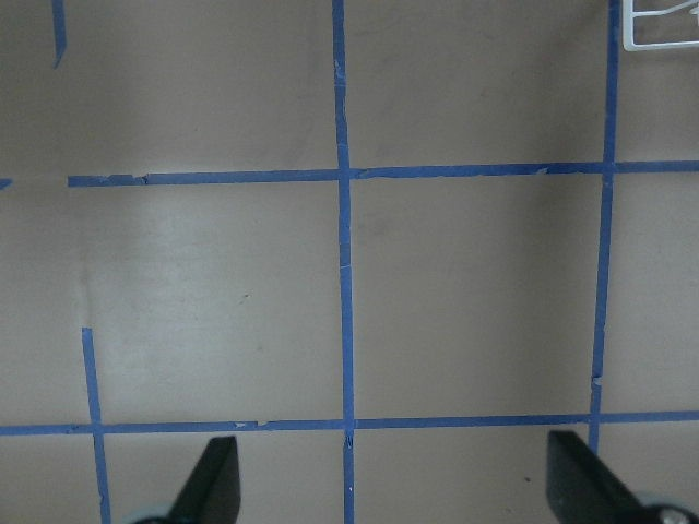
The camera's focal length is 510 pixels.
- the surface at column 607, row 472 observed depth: 12.1 centimetres
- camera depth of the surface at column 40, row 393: 49.1 centimetres
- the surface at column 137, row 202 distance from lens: 46.2 centimetres
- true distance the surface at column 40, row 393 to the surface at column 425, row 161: 42.9 centimetres
